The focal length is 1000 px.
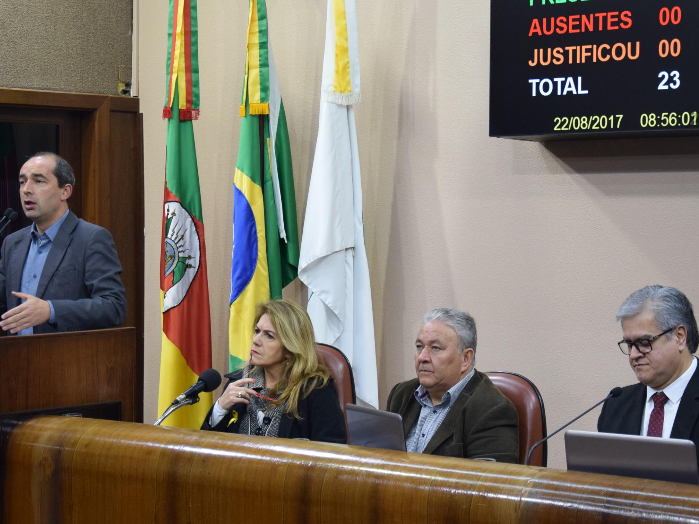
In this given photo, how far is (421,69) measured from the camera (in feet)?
13.3

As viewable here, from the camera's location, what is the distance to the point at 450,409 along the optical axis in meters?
2.80

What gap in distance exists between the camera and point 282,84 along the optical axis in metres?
4.46

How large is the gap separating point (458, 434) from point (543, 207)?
1301 millimetres

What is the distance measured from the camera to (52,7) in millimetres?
4708

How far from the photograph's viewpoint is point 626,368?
357 centimetres

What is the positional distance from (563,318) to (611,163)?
60 cm

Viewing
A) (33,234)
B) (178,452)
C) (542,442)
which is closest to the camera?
(178,452)

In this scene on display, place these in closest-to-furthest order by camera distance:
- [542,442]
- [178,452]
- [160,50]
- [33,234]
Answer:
[178,452] → [542,442] → [33,234] → [160,50]

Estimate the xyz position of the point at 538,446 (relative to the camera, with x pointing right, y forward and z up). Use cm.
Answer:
(49, 256, -47)

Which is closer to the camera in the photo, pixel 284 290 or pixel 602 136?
pixel 602 136

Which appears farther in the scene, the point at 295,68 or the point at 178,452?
the point at 295,68

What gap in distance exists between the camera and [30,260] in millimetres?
3192

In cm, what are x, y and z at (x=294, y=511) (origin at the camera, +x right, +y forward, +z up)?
(-10, 176, -44)

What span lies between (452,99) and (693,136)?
0.98m

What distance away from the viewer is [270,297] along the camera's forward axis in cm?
417

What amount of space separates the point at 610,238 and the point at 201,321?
1.77m

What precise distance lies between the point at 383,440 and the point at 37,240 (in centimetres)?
150

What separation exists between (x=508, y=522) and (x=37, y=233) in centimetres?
210

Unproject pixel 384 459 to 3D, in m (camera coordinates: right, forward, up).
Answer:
(0.06, 1.76, -0.35)

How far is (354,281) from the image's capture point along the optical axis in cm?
402

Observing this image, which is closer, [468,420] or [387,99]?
[468,420]

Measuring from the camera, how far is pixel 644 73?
3264 mm
